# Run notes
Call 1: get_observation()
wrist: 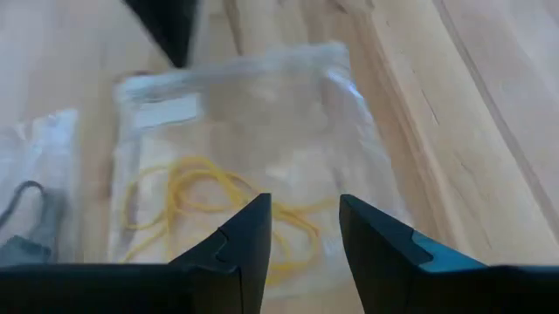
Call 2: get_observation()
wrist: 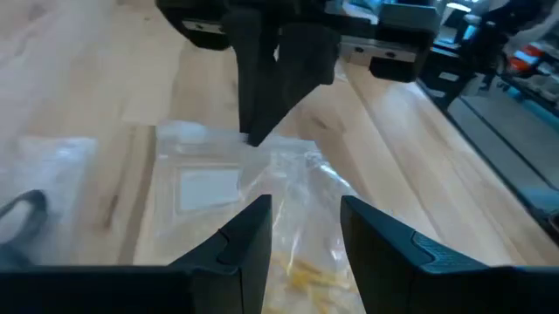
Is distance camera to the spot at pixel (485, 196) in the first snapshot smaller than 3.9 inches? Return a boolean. false
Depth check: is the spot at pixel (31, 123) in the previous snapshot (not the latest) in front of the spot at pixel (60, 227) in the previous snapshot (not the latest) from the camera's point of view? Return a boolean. false
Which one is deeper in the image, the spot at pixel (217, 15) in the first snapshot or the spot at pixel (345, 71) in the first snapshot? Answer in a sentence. The spot at pixel (217, 15) in the first snapshot is deeper.
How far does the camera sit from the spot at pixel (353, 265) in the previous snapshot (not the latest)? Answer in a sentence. It's 3.6 inches away.
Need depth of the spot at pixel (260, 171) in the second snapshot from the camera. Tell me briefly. About 8.9 inches from the camera.
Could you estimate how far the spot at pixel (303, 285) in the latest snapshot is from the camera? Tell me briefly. Roughly 6.6 inches.
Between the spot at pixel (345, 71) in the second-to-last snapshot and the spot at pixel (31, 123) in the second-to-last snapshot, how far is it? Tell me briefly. Roughly 8.6 inches.
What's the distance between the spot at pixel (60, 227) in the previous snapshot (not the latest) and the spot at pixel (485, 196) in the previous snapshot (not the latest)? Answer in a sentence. My estimate is 9.4 inches.
